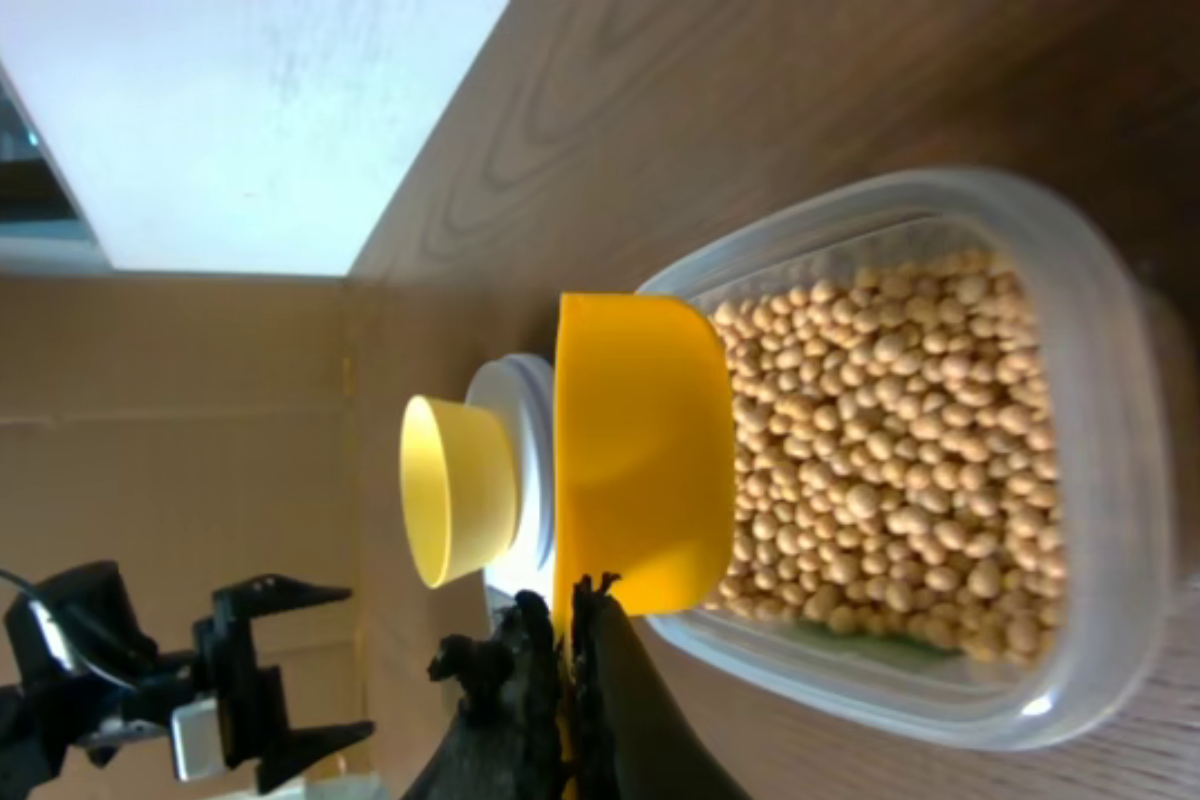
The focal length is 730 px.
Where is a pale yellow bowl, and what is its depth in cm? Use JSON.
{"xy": [455, 456], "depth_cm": 41.5}
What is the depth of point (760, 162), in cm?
28.9
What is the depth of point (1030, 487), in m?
0.15
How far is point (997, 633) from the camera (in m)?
0.15
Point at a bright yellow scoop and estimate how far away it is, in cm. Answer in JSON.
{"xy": [645, 393], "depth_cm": 12.1}
